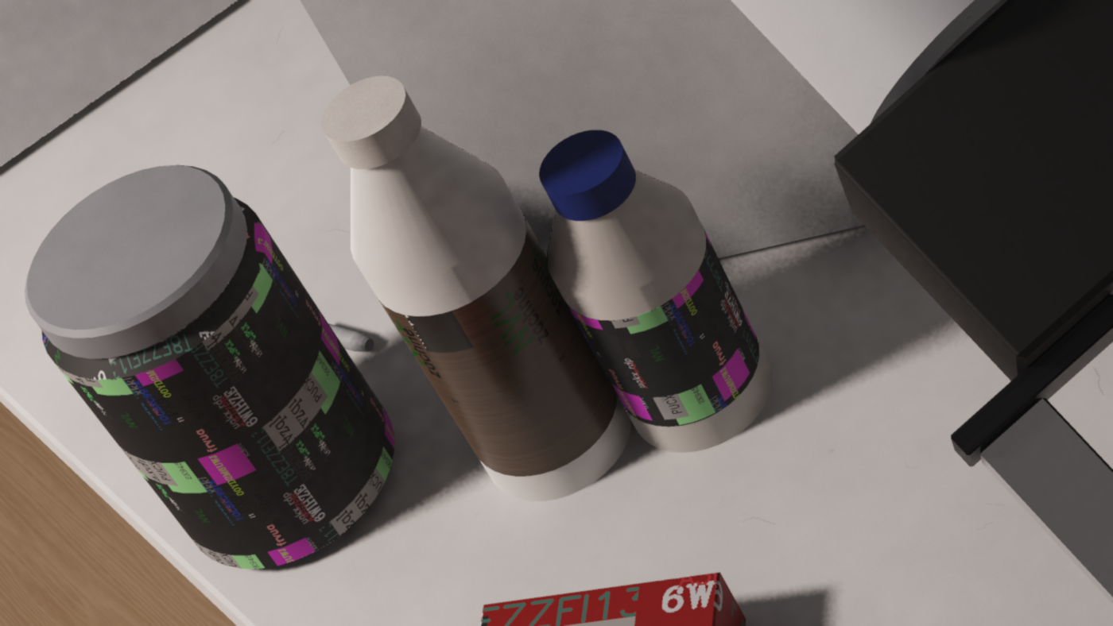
the bottle near (651, 297) ↔ the jar near (210, 365) distance (millimeters):
154
depth at the bottle near (651, 297) (millimeters):
859
Euclidean distance the spot at pixel (160, 357) to the spot at pixel (417, 384) (millimeters):
147
closer one (the spot at pixel (43, 160), the spot at pixel (204, 330)):
spot at pixel (204, 330)
the jar near (210, 365) distance from lens (millimeters):
876
the spot at pixel (417, 384) distance from viewpoint (millimeters):
992
Distance (the spot at pixel (23, 405), the spot at pixel (1014, 527)) (millimeters):
446
distance camera to the spot at pixel (23, 405) (millimeters):
1075
